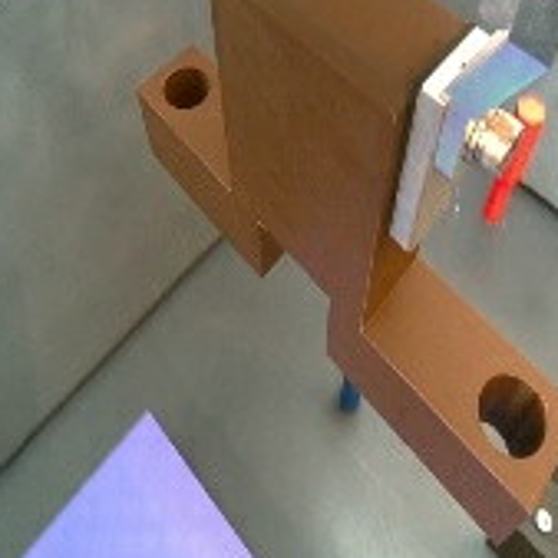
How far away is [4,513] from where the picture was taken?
1.215 ft

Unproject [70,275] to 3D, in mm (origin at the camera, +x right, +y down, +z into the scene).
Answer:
(-155, -2, 390)

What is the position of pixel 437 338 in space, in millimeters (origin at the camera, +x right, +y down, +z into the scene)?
(53, 15, 174)

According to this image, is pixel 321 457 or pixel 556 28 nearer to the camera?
pixel 556 28

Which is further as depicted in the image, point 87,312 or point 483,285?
point 483,285

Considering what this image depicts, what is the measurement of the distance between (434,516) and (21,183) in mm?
339

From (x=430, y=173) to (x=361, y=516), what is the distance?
283mm

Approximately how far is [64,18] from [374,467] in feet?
1.096

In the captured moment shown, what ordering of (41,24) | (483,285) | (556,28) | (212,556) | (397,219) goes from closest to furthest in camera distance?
(556,28) < (397,219) < (212,556) < (41,24) < (483,285)

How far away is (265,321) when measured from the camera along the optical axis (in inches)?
16.90

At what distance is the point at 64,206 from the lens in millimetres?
383

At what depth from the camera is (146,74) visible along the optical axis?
0.408 m

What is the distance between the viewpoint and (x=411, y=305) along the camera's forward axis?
0.180 m

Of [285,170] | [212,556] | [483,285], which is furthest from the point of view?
[483,285]

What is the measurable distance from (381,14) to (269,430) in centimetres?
30.0

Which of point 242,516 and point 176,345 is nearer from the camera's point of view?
point 242,516

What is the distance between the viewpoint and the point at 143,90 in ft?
0.738

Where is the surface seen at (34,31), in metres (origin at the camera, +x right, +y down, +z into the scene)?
(-0.174, -0.133, 0.362)

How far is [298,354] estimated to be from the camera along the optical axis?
0.418 meters

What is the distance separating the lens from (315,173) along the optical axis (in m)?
0.147

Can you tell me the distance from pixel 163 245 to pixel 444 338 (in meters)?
0.298

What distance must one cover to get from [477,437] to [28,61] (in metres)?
0.347

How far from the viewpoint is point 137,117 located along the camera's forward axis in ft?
1.335
